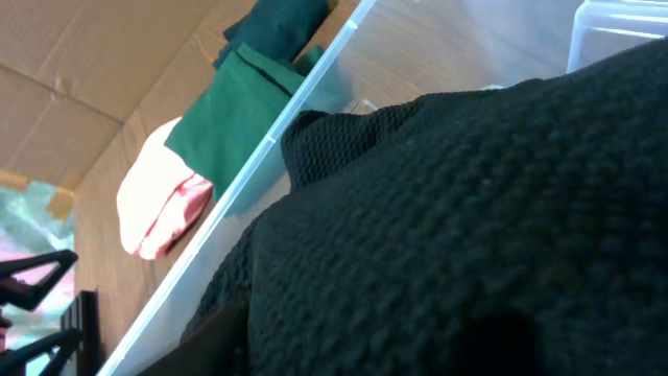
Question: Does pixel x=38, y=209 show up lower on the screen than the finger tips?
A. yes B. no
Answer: B. no

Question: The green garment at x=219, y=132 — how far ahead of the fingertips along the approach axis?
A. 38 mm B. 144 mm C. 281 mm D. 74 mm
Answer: C. 281 mm

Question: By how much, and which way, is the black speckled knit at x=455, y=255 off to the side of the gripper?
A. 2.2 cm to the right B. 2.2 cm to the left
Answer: A. 2.2 cm to the right

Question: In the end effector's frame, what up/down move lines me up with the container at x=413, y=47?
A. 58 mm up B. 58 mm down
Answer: A. 58 mm up

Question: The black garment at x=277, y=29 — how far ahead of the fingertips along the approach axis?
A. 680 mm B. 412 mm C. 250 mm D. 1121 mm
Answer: B. 412 mm

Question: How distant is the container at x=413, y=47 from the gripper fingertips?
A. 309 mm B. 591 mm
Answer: A. 309 mm

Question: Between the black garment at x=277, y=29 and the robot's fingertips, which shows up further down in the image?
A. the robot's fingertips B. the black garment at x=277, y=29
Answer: A. the robot's fingertips

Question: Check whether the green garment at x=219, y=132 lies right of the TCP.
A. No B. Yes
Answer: A. No

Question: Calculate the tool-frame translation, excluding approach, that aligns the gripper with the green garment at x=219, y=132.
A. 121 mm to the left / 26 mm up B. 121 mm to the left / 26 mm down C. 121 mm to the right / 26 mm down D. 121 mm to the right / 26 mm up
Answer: B. 121 mm to the left / 26 mm down

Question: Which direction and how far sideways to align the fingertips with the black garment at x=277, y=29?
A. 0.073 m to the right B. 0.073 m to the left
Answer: B. 0.073 m to the left

